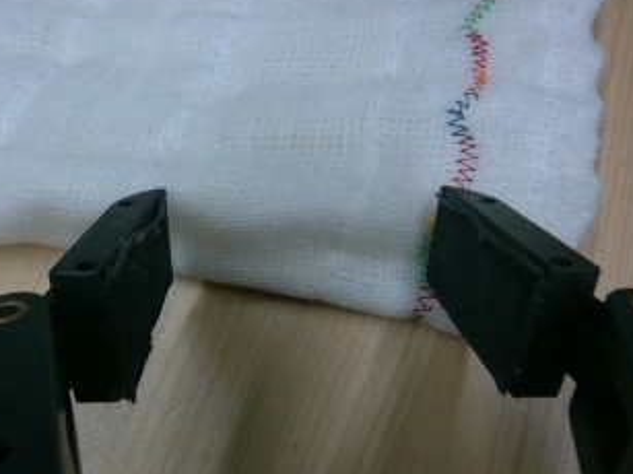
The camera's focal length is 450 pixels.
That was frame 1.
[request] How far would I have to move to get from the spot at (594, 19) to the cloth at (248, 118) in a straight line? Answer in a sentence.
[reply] The estimated distance from the cloth at (248, 118) to the spot at (594, 19) is 4.3 inches.
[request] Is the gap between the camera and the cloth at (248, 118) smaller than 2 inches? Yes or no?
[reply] No.
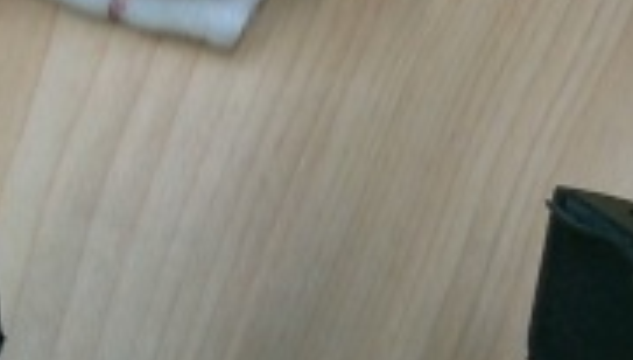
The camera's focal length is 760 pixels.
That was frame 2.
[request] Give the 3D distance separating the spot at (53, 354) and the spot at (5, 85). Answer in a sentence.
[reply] From the spot at (53, 354) to the spot at (5, 85) it is 2.5 inches.
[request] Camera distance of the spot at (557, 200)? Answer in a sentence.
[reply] As far as I can tell, the spot at (557, 200) is 4.0 inches from the camera.
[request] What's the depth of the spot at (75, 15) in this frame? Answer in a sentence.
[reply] The range from the camera to the spot at (75, 15) is 6.7 inches.
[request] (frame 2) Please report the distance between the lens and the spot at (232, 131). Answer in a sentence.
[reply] The range from the camera to the spot at (232, 131) is 6.1 inches.
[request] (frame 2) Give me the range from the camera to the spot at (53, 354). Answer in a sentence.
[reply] In camera coordinates, the spot at (53, 354) has a depth of 5.4 inches.
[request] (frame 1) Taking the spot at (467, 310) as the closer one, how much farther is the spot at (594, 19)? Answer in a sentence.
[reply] Behind the spot at (467, 310), at a greater camera distance, sits the spot at (594, 19), by 2.1 inches.
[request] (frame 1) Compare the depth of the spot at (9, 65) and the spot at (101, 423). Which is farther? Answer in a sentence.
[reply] Seen from the camera, of the spot at (9, 65) and the spot at (101, 423) the further one is the spot at (9, 65).
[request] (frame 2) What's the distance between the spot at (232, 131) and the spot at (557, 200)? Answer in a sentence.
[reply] A string stretched from the spot at (232, 131) to the spot at (557, 200) would measure 2.8 inches.
